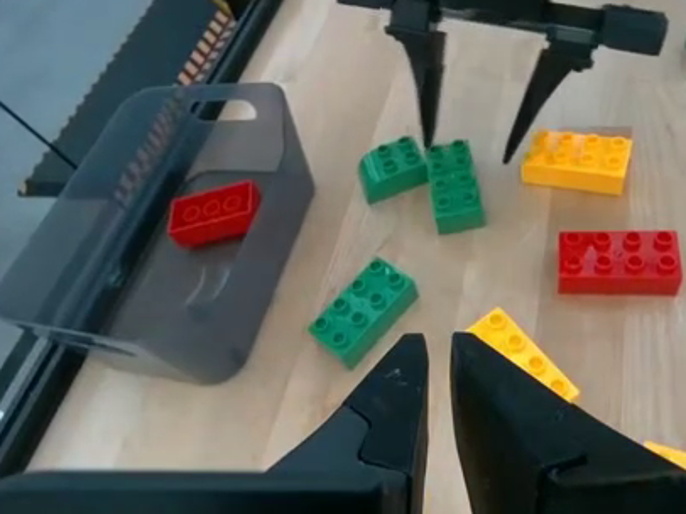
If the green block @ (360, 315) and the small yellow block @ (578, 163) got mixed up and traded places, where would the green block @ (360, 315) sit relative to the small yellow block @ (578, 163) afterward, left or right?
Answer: Right
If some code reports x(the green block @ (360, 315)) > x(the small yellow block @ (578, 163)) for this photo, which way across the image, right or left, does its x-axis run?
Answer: Left
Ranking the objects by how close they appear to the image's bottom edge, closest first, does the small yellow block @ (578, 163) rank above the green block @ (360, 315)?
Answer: No
